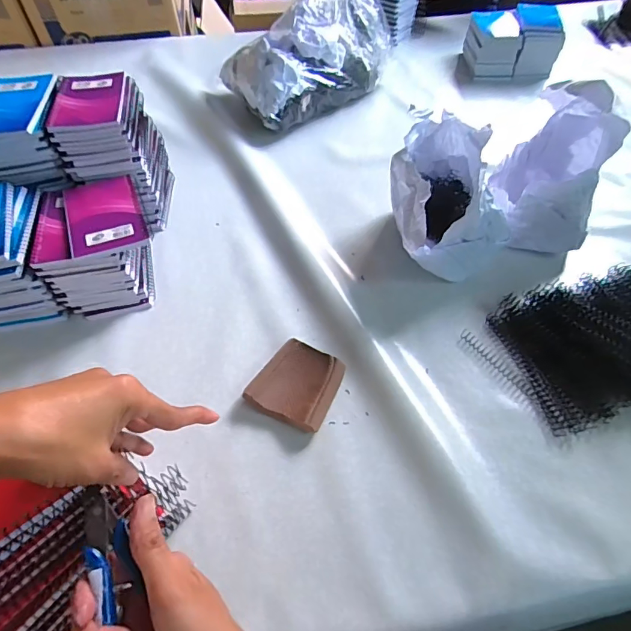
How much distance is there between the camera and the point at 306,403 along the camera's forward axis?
1.446 ft

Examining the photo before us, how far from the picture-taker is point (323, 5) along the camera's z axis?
2.575ft

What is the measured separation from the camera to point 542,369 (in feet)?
1.550

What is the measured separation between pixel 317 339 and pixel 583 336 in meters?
0.298

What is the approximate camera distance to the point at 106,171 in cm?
54.2

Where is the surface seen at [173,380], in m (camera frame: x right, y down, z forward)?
(-0.162, 0.074, 0.479)

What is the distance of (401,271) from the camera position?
0.590 metres

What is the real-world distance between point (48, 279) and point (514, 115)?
83.2 centimetres

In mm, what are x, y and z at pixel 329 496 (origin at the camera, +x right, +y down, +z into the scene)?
(13, 174, 401)

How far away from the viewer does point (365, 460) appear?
1.382ft

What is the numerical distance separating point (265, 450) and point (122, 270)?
26.5 cm

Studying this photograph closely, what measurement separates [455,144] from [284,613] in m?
0.608

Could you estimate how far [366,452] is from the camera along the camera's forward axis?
0.425m

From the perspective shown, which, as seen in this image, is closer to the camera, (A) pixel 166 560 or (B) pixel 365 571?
(A) pixel 166 560

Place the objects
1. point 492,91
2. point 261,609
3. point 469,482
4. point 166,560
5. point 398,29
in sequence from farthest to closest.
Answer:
1. point 398,29
2. point 492,91
3. point 469,482
4. point 261,609
5. point 166,560

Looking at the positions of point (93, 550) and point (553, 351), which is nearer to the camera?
point (93, 550)

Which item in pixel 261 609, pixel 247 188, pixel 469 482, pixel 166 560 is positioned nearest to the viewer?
pixel 166 560

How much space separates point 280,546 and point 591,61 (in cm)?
156.4

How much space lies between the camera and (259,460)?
42.3 cm

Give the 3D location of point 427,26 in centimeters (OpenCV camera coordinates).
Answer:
(28.2, -72.5, 105.0)

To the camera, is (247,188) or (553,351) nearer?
(553,351)

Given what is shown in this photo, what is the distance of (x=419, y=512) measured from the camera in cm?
39.1

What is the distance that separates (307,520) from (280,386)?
0.437ft
